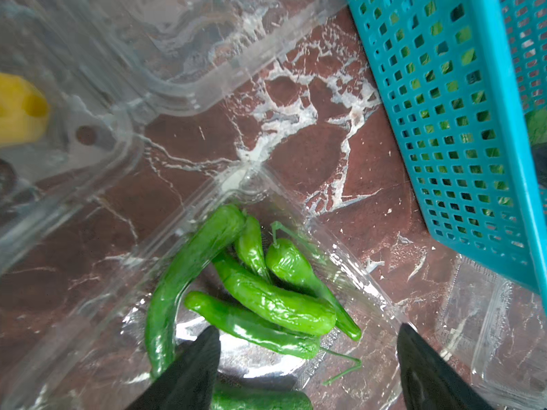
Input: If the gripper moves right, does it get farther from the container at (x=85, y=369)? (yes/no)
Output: yes
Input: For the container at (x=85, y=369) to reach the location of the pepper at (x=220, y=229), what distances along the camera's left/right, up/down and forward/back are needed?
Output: 2.9 inches right, 2.8 inches up, 0.1 inches forward
